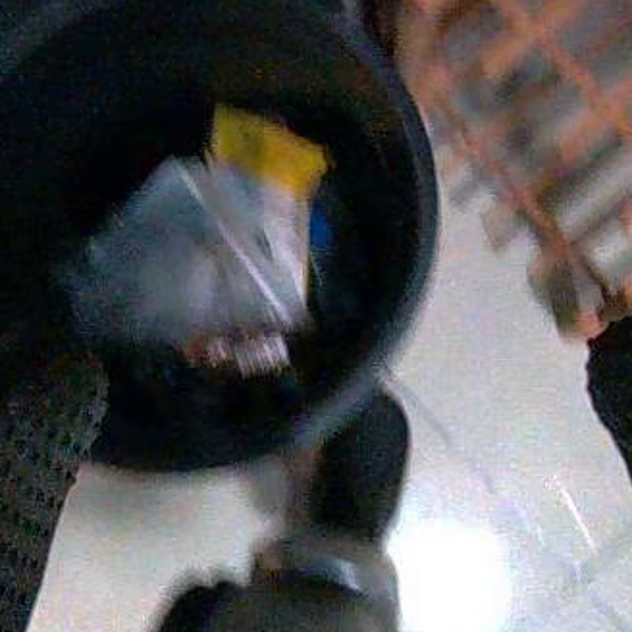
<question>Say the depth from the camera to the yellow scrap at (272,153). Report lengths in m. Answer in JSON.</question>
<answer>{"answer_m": 0.461}</answer>
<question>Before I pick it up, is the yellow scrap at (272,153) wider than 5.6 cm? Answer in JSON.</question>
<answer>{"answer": false}</answer>
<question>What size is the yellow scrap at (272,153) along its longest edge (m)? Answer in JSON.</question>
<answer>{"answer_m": 0.071}</answer>
